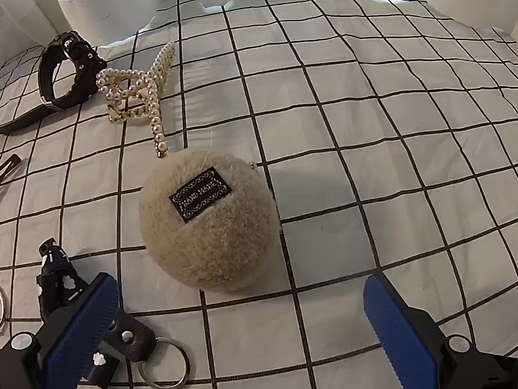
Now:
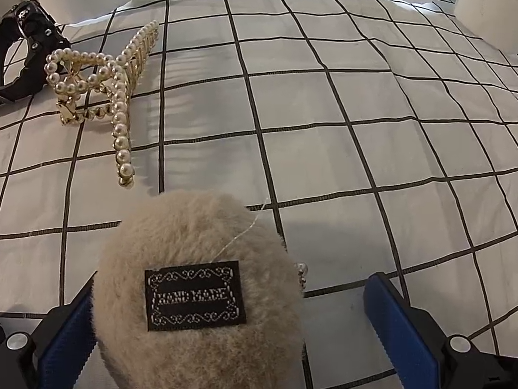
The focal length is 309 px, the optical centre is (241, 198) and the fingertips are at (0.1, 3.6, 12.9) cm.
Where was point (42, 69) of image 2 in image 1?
[93, 84]
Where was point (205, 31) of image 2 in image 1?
[211, 45]
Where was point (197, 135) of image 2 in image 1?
[210, 122]
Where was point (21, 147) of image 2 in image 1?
[78, 142]
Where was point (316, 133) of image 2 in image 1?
[294, 112]
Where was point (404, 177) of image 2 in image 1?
[362, 139]
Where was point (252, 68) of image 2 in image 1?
[247, 70]
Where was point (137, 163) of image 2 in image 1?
[169, 144]
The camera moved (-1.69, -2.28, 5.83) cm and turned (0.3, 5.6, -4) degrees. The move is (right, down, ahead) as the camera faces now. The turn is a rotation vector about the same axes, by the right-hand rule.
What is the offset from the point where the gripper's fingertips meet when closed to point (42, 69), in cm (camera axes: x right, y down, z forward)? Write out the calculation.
Match in image 1: (93, 84)
Lens distortion: too large to triangulate
Depth ≈ 15.4 cm
Right of the camera ≈ -12.7 cm
Down from the camera ≈ -8.2 cm
From the fingertips = (right, down, depth) - fingertips = (-12.7, -8.2, 15.4) - (0.1, 3.6, 12.9) = (-12.8, -11.8, 2.5) cm
If I closed now, would that point be between the fingertips? no
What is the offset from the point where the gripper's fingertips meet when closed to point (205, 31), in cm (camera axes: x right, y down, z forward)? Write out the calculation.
Match in image 1: (211, 45)
Lens distortion: too large to triangulate
Depth ≈ 18.9 cm
Right of the camera ≈ -2.5 cm
Down from the camera ≈ -11.4 cm
From the fingertips = (right, down, depth) - fingertips = (-2.5, -11.4, 18.9) - (0.1, 3.6, 12.9) = (-2.6, -15.0, 6.0) cm
If I closed now, would that point be between the fingertips? no
